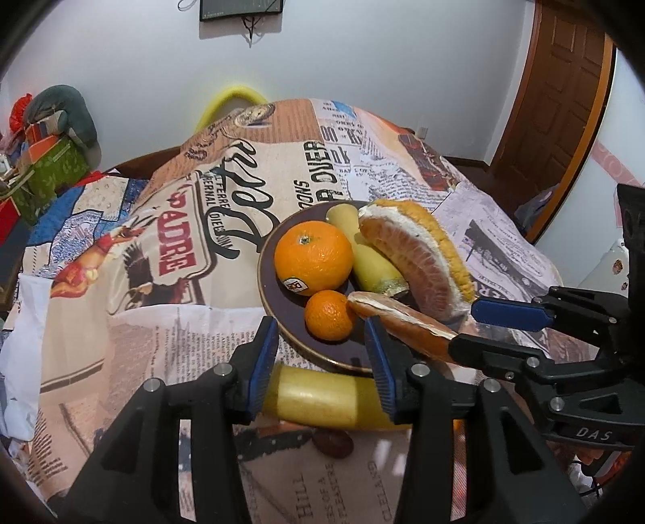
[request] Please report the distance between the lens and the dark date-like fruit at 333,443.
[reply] Roughly 12.1 cm
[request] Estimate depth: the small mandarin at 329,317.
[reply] Roughly 16.3 cm
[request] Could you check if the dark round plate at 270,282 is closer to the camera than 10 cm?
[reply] No
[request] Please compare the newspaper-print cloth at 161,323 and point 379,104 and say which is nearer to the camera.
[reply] The newspaper-print cloth at 161,323
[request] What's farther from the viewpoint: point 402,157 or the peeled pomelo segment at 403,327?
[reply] Point 402,157
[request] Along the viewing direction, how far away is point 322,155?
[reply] Roughly 39.9 cm
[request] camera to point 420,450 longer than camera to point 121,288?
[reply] No
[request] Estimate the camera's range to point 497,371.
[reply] Roughly 8.7 cm
